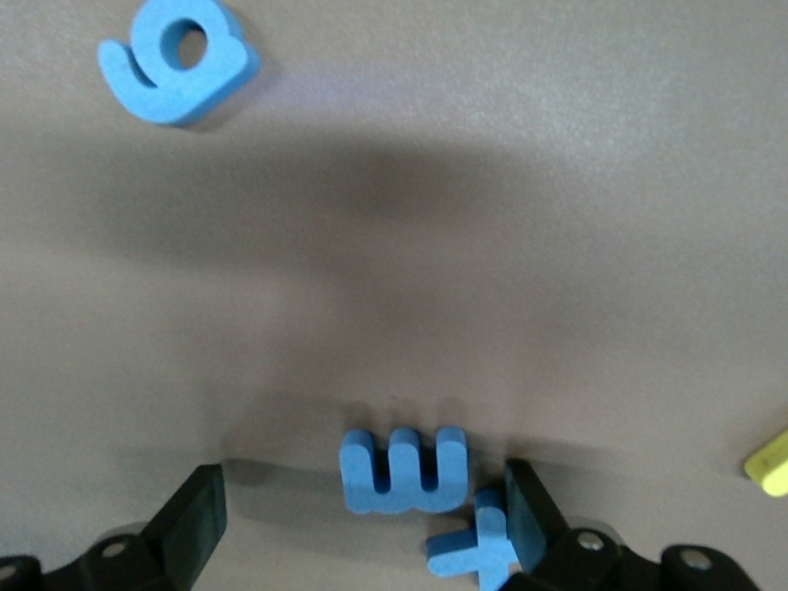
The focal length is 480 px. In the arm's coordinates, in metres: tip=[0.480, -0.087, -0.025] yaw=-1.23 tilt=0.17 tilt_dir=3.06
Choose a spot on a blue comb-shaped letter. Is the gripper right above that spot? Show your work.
Blue comb-shaped letter: pixel (405, 470)
Where the gripper would land: (365, 470)
Gap right in the picture ≈ 0.015 m
Gap up in the picture ≈ 0.019 m
Picture right, in the arm's axes = (cos(yaw), sin(yaw)) = (cos(-1.23), sin(-1.23)) = (0.334, -0.942)
Picture up, in the arm's axes = (-sin(yaw), cos(yaw)) = (0.942, 0.334)
Move = gap right × picture right + gap up × picture up = 0.015 × (0.334, -0.942) + 0.019 × (0.942, 0.334) = (0.023, -0.008) m
Goal = tip + move = (0.480, -0.087) + (0.023, -0.008) = (0.503, -0.095) m
Distance to move = √(0.023² + (-0.008)²) = 0.024 m
Lined up (within 0.02 m)? 0.024 ≥ 0.02, so no
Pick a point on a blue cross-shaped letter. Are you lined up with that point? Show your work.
Blue cross-shaped letter: pixel (474, 547)
Where the gripper would land: (365, 470)
Gap right in the picture ≈ 0.035 m
Gap up in the picture ≈ -0.008 m
Picture right, in the arm's axes = (cos(yaw), sin(yaw)) = (cos(-1.23), sin(-1.23)) = (0.334, -0.942)
Picture up, in the arm's axes = (-sin(yaw), cos(yaw)) = (0.942, 0.334)
Move = gap right × picture right + gap up × picture up = 0.035 × (0.334, -0.942) + (-0.008) × (0.942, 0.334) = (0.004, -0.036) m
Goal = tip + move = (0.480, -0.087) + (0.004, -0.036) = (0.484, -0.123) m
Distance to move = √(0.004² + (-0.036)²) = 0.036 m
Lined up (within 0.02 m)? 0.036 ≥ 0.02, so no
